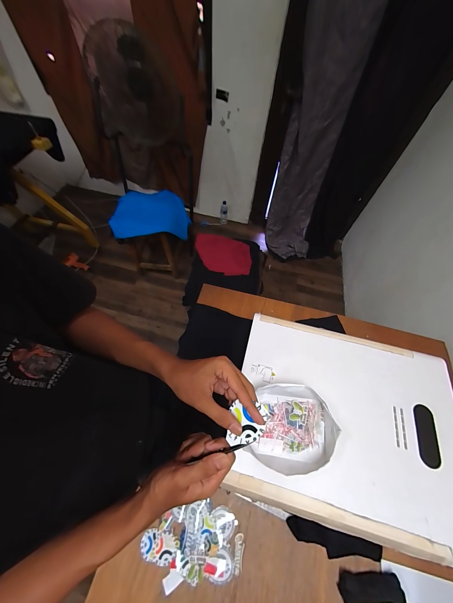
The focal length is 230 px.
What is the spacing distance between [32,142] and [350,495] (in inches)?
77.94

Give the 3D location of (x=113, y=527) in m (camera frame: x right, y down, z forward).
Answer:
(-0.144, 0.288, 0.287)

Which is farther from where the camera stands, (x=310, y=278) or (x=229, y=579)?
(x=310, y=278)

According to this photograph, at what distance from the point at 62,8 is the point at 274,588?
2.53m

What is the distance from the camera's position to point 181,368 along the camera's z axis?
0.33 meters

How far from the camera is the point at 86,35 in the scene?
1205 mm

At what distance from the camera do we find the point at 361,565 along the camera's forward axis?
0.51 metres

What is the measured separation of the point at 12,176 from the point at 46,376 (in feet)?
6.17

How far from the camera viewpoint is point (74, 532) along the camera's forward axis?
0.29 metres

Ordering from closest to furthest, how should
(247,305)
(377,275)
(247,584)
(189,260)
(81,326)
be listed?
(81,326) → (247,584) → (247,305) → (189,260) → (377,275)

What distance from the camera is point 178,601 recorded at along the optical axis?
1.566ft

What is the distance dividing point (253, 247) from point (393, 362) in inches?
35.56

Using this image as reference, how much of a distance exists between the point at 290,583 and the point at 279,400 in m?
0.39

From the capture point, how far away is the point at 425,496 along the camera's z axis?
1.438ft

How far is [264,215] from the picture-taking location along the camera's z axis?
223.7cm

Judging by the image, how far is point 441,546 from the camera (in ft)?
1.32

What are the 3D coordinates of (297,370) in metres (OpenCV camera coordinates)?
(0.180, 0.176, 0.576)

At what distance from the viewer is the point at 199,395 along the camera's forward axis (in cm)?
30.9

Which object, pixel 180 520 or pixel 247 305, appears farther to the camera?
pixel 247 305

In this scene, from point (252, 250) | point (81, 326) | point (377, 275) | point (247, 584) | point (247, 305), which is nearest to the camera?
point (81, 326)

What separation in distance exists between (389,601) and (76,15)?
2.54 metres

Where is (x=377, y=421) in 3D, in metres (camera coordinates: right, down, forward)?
(0.340, 0.271, 0.509)

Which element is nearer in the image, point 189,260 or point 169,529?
point 169,529
